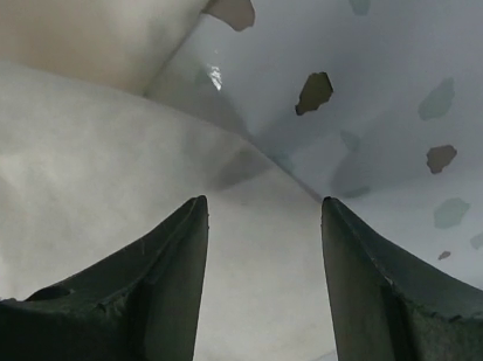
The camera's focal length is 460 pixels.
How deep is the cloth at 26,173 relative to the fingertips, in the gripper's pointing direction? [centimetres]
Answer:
It's 0.7 centimetres.
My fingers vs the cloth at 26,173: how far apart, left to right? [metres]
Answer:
About 0.076 metres to the left.
